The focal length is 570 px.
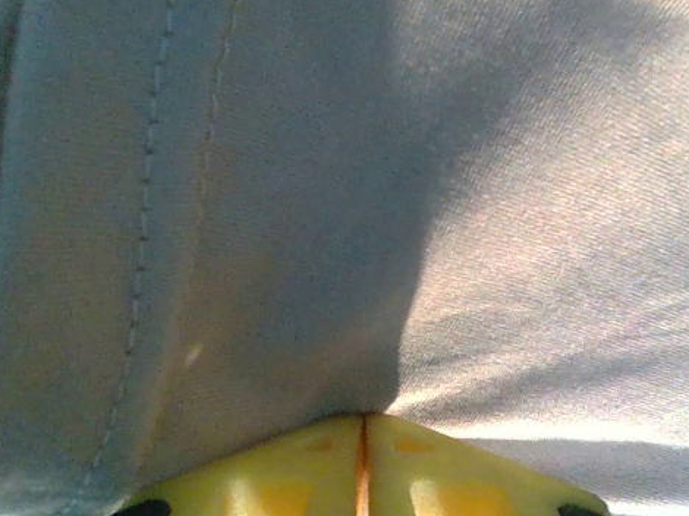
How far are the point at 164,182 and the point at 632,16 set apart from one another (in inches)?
2.40

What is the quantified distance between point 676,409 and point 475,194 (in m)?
0.057

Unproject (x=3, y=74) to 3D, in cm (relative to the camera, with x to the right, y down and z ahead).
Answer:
(-3.7, -2.0, 6.1)

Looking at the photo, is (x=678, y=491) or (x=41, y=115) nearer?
(x=41, y=115)

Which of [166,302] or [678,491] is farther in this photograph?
[678,491]

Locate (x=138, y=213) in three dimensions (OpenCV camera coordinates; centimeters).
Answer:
(-2.5, -0.5, 6.8)

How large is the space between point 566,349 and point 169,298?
0.196ft

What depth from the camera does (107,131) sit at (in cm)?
6.4

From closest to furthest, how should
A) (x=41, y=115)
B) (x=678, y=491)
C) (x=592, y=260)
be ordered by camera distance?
(x=41, y=115), (x=592, y=260), (x=678, y=491)

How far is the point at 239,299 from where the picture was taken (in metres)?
0.077

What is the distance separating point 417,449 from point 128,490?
4.0 centimetres

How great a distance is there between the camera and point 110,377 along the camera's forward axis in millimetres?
74

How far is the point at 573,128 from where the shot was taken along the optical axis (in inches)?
2.93

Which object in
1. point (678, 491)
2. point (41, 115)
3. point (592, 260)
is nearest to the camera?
point (41, 115)

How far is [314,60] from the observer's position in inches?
2.64

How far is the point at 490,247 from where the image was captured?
0.262 ft

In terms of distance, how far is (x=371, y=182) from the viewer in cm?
7.4

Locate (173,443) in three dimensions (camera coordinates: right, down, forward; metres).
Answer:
(-0.024, 0.026, 0.081)

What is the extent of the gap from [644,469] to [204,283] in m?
0.087

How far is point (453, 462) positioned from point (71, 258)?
5.3 cm

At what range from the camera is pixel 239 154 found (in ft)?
0.230

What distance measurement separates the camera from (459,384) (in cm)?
9.0

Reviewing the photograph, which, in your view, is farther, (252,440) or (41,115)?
(252,440)
